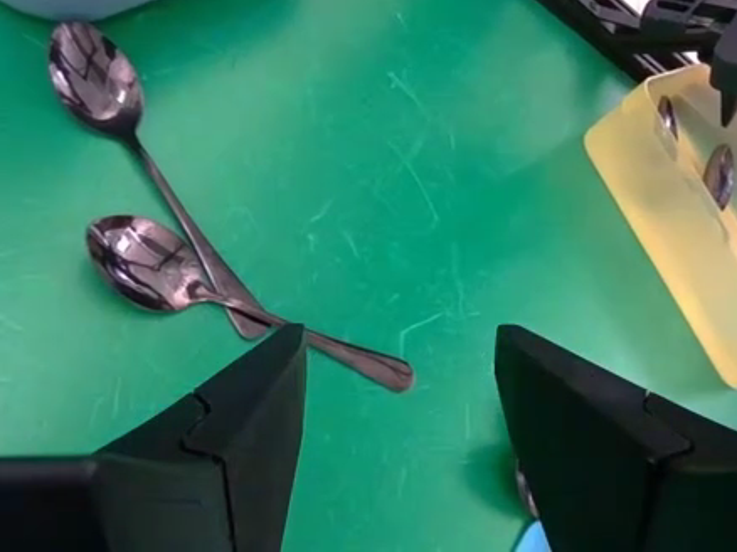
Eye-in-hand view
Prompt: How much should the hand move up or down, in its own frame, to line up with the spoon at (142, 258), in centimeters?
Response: Down 2.4 cm.

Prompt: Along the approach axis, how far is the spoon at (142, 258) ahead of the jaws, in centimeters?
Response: About 11.8 cm.

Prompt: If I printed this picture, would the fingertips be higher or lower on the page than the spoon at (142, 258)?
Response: Lower.

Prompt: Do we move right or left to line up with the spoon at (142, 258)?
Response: Left.

